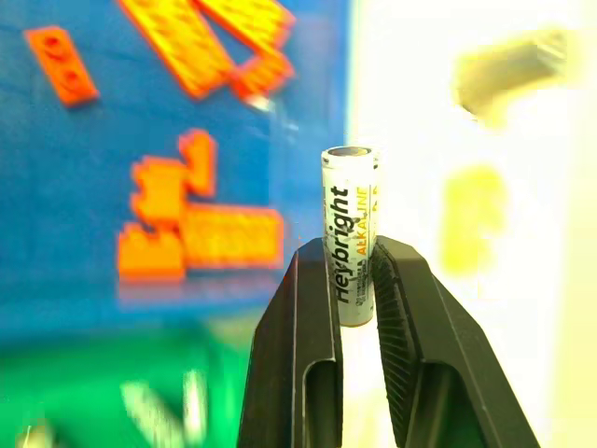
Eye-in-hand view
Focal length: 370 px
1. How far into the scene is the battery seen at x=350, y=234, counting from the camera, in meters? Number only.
0.087
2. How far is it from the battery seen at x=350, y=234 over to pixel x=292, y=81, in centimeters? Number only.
17.9
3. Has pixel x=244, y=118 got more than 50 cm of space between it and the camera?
No.
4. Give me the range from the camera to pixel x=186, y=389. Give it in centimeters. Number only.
19.1
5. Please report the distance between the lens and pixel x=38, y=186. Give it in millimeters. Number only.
167
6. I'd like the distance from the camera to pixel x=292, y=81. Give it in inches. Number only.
9.4
